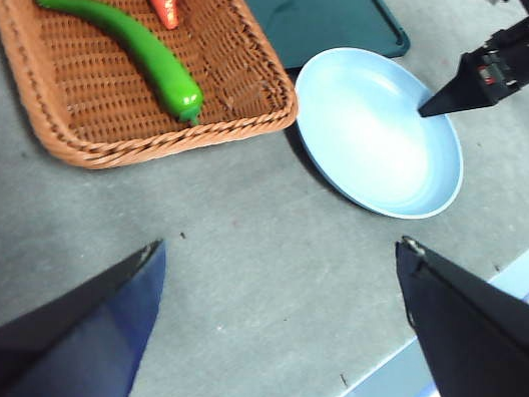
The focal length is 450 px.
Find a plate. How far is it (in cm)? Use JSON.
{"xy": [381, 135], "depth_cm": 48.6}
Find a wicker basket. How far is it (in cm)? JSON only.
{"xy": [75, 145], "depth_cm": 27.1}
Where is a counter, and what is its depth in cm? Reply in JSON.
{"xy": [255, 261], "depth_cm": 35.3}
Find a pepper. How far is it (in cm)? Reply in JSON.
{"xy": [135, 45], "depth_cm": 36.4}
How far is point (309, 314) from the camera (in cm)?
35.0
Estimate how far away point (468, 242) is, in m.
0.46
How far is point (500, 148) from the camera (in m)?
0.57
